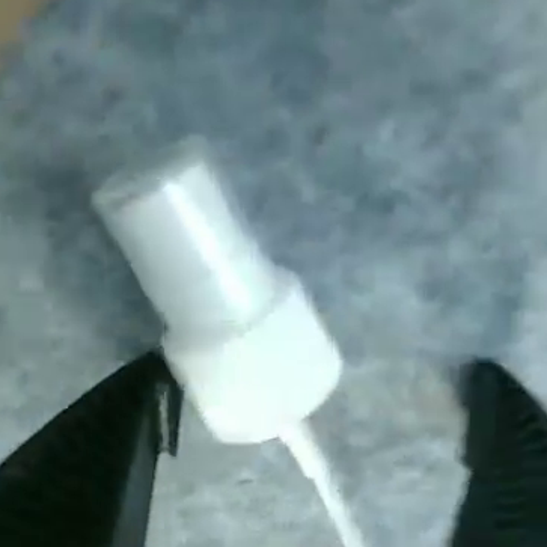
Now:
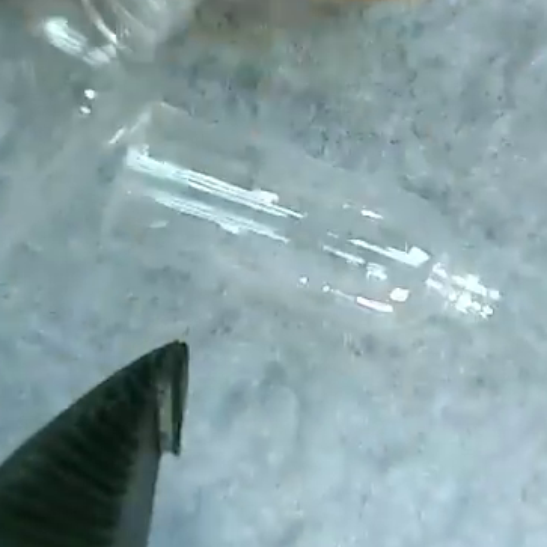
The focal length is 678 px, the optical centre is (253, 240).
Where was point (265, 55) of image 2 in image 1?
out of view
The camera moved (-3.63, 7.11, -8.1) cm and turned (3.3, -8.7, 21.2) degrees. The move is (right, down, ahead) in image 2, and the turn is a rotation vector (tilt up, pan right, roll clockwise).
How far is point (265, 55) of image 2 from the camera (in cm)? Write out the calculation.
Match in image 1: out of view, so can't triangulate
Depth ~ 19.6 cm
